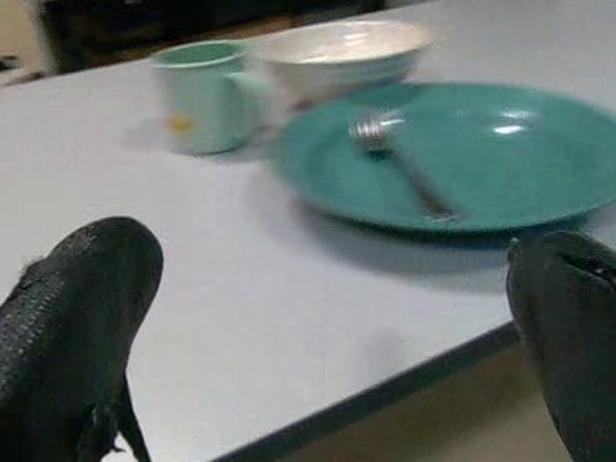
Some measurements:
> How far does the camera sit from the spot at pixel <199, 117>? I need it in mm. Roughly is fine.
442 millimetres
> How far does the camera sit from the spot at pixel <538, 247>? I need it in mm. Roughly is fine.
91 millimetres
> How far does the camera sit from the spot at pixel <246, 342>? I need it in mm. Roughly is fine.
268 millimetres
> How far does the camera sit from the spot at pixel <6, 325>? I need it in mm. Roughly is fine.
64 millimetres
